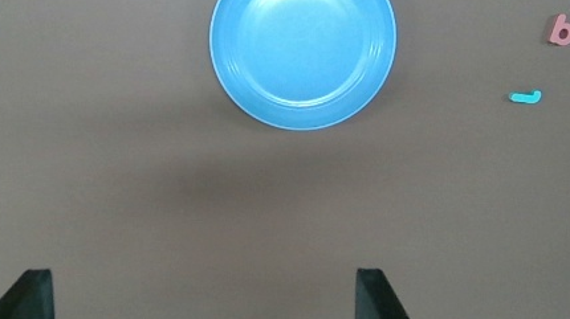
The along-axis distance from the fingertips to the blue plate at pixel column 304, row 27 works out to 40.4 cm.
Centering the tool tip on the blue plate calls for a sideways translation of 8.1 cm right.
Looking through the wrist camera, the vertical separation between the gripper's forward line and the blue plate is 9.2 cm up.
